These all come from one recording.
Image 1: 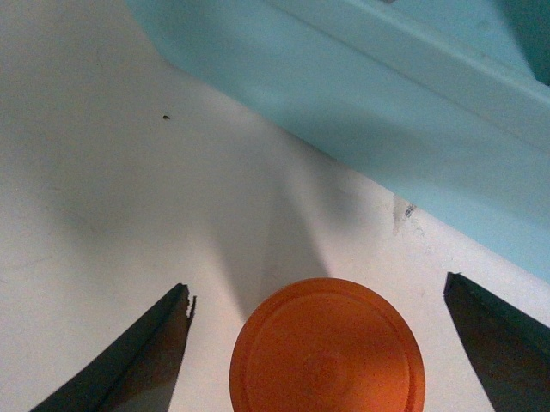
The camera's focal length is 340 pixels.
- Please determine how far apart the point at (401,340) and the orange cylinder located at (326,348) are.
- 0.7 inches.
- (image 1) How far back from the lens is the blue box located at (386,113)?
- 4.4 inches.
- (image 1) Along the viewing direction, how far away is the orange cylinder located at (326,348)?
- 3.3 inches.
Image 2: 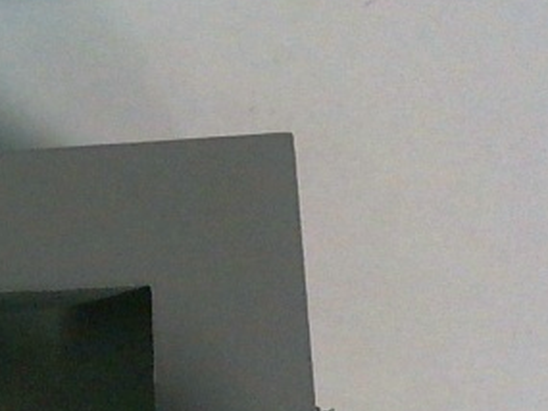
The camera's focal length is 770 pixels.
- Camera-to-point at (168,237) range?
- 3.7 inches.
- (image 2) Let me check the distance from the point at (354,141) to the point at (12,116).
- 3.5 inches.
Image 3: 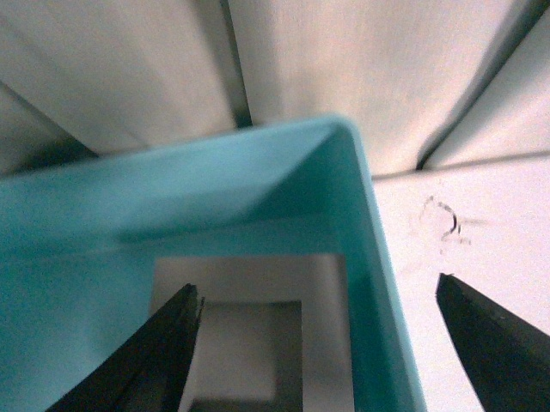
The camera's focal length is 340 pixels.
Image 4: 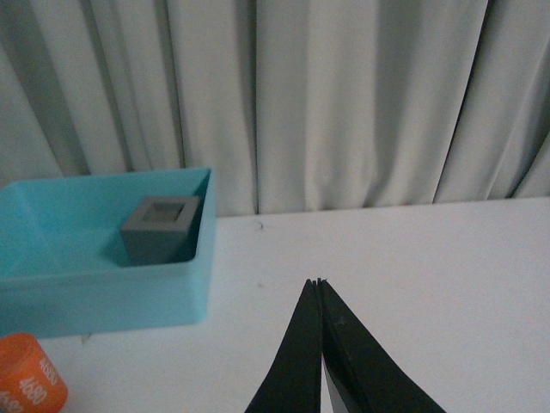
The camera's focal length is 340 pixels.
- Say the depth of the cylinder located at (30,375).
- 11.5 inches.
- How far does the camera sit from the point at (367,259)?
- 20.3 inches.
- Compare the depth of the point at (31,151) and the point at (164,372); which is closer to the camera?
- The point at (164,372).
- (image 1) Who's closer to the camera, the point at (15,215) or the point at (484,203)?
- The point at (484,203).
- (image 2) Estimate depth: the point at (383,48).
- 8.1 inches.
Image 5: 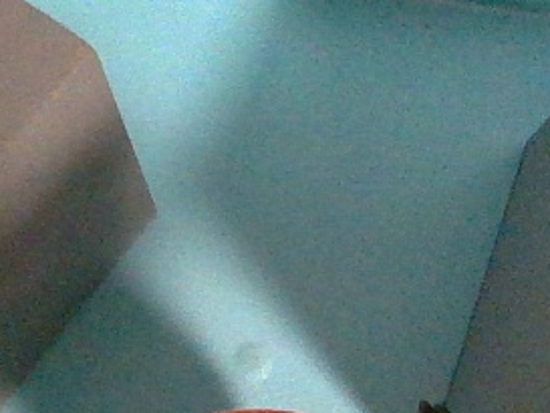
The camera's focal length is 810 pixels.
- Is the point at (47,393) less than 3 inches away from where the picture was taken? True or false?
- False.
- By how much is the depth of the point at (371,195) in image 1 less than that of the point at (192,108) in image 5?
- 1.7 inches.
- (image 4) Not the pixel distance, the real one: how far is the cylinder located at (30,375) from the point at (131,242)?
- 7.5 inches.
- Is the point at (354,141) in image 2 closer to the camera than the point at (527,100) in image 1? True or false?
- False.
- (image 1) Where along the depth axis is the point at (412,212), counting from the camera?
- 6.8 inches.
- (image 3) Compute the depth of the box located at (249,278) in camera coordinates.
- 6.3 inches.
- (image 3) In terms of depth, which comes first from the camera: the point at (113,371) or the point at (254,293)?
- The point at (113,371).
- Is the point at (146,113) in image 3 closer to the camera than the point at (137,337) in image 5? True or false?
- True.
